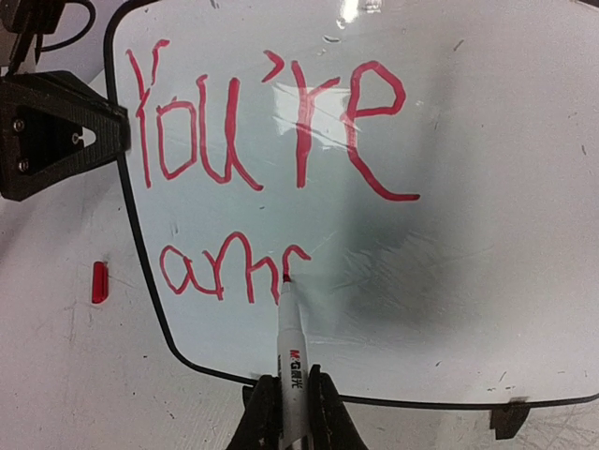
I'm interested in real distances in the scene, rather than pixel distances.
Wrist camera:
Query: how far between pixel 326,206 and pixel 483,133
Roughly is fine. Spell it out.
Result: six centimetres
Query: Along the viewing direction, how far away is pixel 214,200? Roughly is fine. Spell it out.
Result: thirteen centimetres
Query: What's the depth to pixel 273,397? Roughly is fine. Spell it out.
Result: eight centimetres
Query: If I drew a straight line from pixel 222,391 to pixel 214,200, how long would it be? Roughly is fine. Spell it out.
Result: fifteen centimetres
